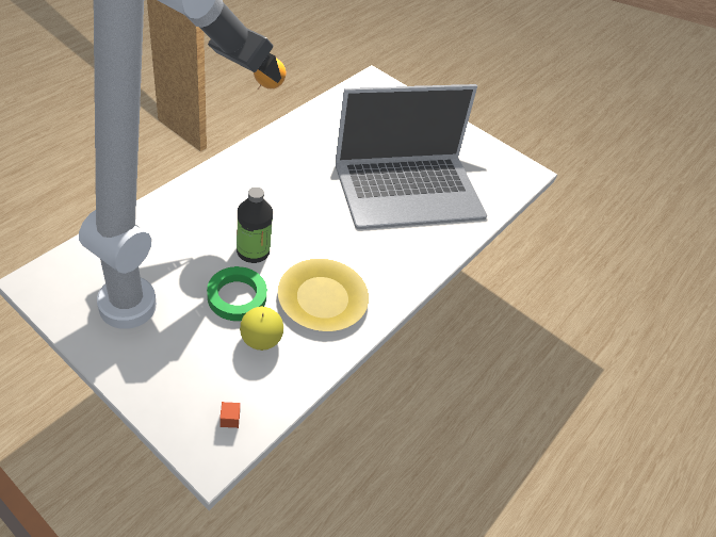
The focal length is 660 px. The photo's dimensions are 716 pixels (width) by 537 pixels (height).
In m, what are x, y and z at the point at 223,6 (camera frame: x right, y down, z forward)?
(-0.217, -0.421, 1.049)

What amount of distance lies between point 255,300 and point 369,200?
39.4 cm

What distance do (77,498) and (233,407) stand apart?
2.498 feet

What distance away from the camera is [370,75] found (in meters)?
1.84

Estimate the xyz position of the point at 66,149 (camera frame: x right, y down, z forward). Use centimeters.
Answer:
(-106.5, -43.5, 235.1)

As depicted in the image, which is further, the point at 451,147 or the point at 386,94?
the point at 451,147

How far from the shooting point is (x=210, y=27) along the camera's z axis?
1052mm

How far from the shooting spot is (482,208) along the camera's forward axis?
5.042 ft

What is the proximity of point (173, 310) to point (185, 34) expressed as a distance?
1.24m

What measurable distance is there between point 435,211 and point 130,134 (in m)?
0.77

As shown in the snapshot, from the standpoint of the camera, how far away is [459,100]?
153.2 centimetres

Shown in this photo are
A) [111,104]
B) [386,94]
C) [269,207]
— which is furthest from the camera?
[386,94]

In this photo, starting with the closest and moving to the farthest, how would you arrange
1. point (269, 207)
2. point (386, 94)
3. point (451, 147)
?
point (269, 207) < point (386, 94) < point (451, 147)

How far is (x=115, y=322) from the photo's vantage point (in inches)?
46.23

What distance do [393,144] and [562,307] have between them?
985 mm

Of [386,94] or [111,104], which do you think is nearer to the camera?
[111,104]

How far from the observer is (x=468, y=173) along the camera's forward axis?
1.63 meters

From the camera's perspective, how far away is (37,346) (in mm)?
1826

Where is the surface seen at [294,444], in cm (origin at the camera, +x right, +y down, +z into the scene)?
(-17.0, 47.4, 176.6)

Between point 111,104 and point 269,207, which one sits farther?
point 269,207

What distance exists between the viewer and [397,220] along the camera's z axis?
1.47 m

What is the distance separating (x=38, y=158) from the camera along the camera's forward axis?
2302 mm

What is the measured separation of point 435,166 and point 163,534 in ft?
3.62
